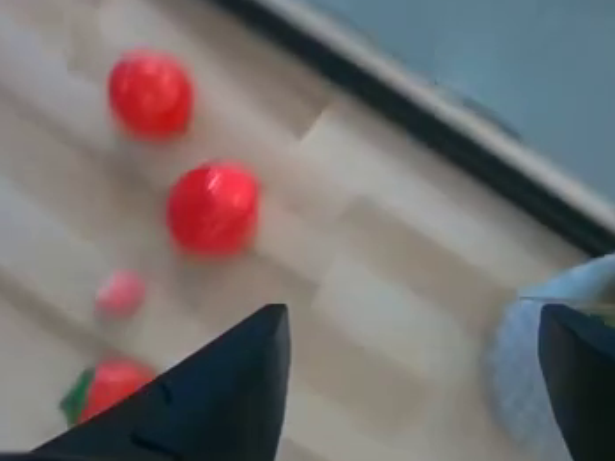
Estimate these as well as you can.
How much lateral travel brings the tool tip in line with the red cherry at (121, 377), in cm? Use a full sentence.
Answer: To line the gripper up with the red cherry at (121, 377), it needs to move 15.4 cm left.
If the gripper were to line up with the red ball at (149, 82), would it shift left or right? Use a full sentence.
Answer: For alignment with the red ball at (149, 82), the direction of travel is left.
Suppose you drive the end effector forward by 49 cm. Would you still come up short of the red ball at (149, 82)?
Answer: No.
